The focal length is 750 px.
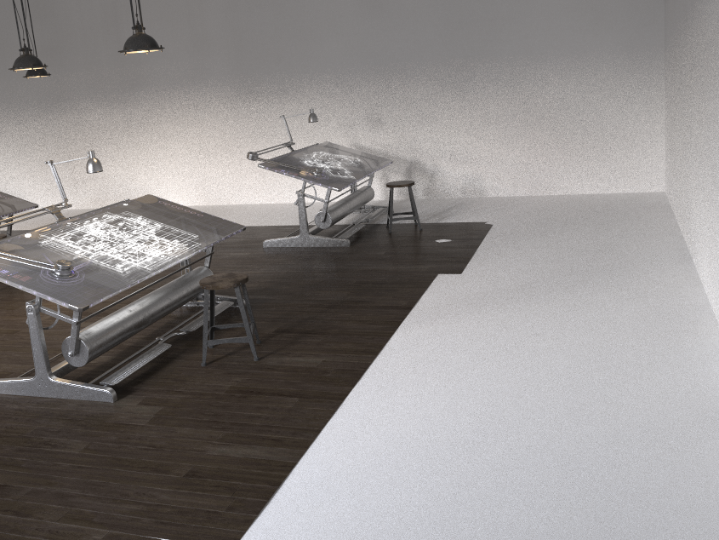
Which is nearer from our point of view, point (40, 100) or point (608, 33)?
point (608, 33)

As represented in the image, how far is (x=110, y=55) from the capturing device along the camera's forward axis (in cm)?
1095

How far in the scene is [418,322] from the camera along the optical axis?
533 cm

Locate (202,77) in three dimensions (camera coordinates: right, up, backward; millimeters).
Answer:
(-2244, 2759, -10591)

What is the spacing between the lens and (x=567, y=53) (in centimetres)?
905

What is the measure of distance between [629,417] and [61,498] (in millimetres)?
2683

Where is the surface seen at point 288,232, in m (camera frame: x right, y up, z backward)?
(-0.83, 0.43, -8.68)

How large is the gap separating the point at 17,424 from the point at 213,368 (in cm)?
117

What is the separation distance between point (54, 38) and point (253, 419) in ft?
30.4

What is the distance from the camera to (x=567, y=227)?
25.4 feet

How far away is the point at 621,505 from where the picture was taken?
3058mm

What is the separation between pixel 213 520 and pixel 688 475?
1975 millimetres

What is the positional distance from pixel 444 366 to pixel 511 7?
6.08 m

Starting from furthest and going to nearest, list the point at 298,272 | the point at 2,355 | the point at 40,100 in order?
the point at 40,100
the point at 298,272
the point at 2,355

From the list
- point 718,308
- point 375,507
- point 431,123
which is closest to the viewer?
point 375,507

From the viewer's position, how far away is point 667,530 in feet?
9.47

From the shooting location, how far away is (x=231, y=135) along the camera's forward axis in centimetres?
1071

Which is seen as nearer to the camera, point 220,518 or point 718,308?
point 220,518

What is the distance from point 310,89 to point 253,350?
6.08 metres

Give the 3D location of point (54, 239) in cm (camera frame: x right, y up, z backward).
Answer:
(-200, 20, -488)

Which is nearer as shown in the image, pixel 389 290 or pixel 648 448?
pixel 648 448

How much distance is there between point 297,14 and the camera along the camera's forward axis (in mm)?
9923

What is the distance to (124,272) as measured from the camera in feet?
15.3
